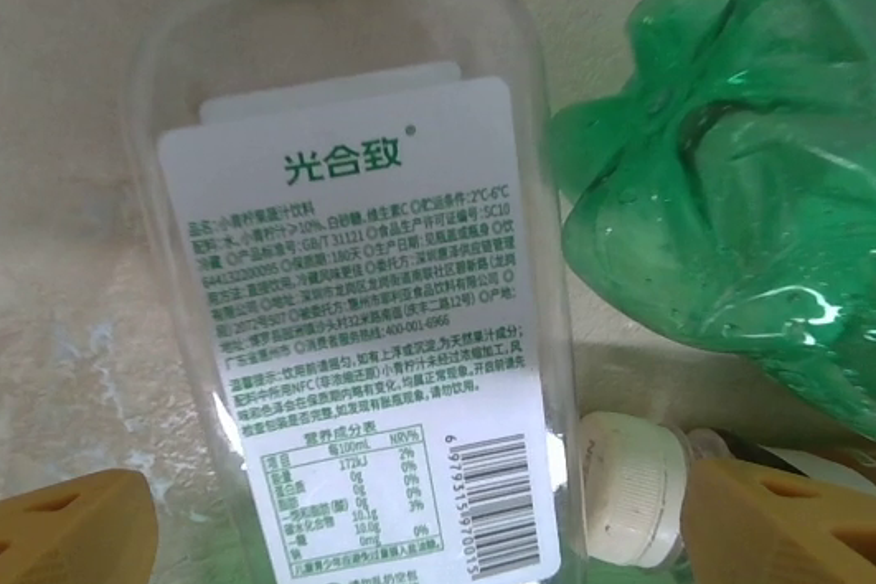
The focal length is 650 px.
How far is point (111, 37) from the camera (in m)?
0.125
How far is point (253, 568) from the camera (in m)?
0.116
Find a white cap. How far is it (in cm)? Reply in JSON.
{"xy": [632, 485], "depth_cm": 13.3}
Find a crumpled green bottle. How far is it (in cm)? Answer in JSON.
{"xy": [744, 197], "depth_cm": 8.8}
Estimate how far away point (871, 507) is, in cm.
7.4
